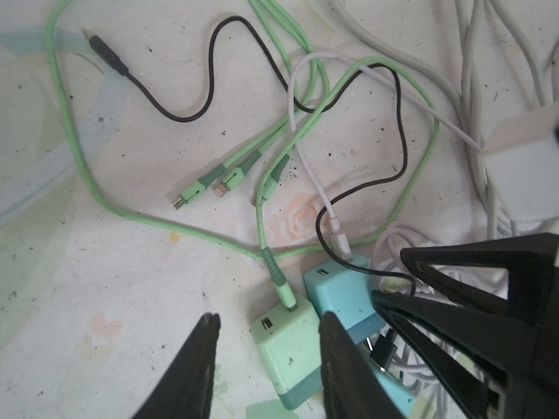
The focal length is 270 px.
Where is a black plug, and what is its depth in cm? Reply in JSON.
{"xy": [97, 44], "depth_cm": 15.6}
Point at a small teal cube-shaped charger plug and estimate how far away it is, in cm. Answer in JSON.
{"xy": [339, 287], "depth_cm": 16.8}
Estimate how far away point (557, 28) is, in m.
0.29
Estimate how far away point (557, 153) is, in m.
0.08
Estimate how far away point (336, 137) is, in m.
0.21
